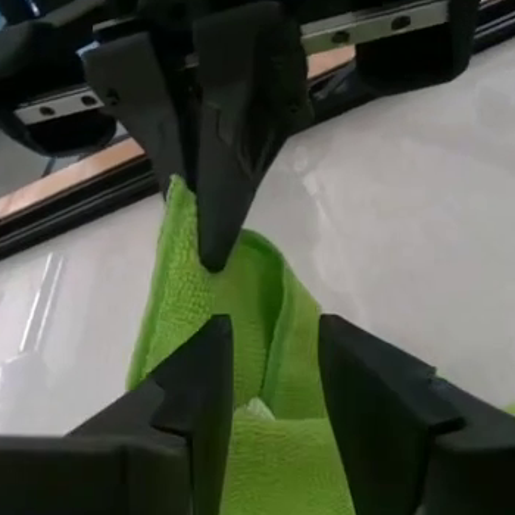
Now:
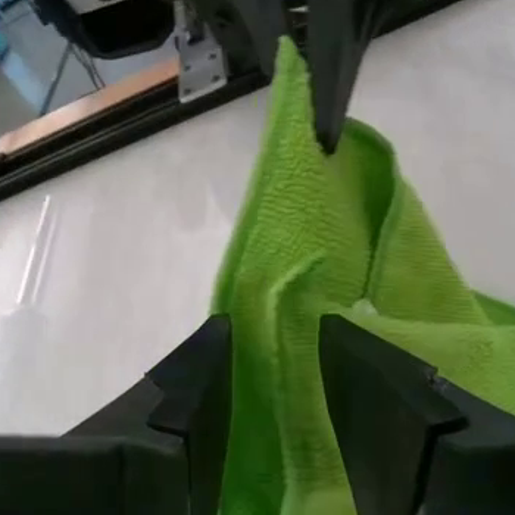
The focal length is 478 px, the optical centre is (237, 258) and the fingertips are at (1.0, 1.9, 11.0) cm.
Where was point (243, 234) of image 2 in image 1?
[146, 340]
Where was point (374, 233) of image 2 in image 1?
[269, 334]
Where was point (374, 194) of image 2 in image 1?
[269, 298]
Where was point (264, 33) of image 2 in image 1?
[164, 166]
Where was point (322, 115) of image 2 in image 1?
[206, 244]
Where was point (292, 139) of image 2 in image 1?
[178, 263]
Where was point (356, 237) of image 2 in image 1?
[251, 339]
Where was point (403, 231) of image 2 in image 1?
[297, 331]
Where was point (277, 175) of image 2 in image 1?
[168, 293]
